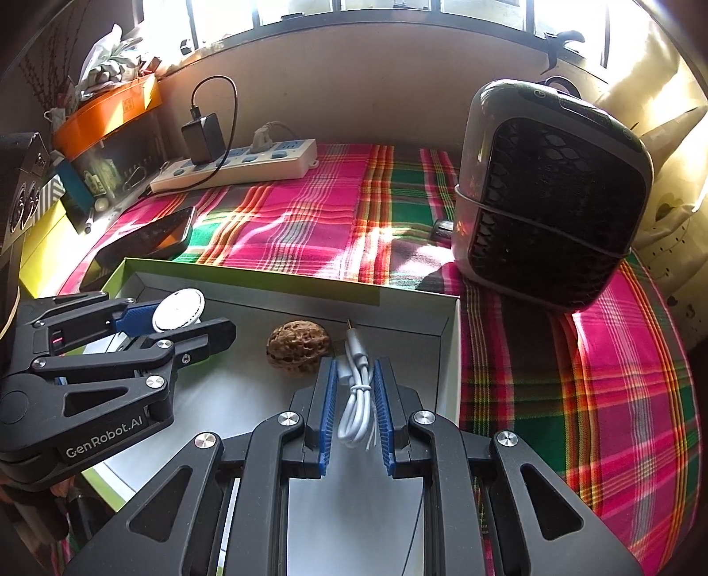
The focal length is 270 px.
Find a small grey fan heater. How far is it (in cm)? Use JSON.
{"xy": [554, 187], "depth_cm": 9.8}
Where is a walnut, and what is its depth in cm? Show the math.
Position in the image: (296, 347)
Edge pixels: (287, 371), (308, 321)
Span in pixels = sqrt((308 - 287)**2 + (371 - 321)**2) = 54 px
True span ~ 2.6 cm
Depth = focal length * true span / span in pixels = 270 * 2.6 / 54 = 13.0 cm
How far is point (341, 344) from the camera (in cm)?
14.0
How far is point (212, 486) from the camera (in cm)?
4.8
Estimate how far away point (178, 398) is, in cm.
13.0
